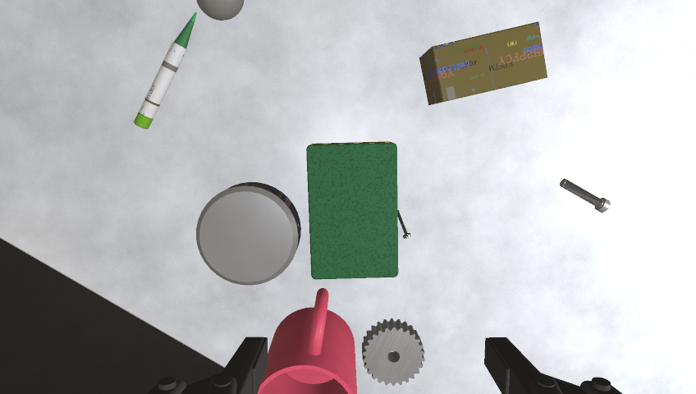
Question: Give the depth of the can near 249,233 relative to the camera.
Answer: 380 mm

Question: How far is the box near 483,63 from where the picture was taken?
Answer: 339 mm

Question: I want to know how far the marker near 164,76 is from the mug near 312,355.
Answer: 254 mm

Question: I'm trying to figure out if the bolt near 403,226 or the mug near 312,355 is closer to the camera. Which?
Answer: the mug

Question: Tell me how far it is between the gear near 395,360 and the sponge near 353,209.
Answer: 148 mm

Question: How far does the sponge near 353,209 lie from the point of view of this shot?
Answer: 379 mm

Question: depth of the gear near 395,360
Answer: 418 mm

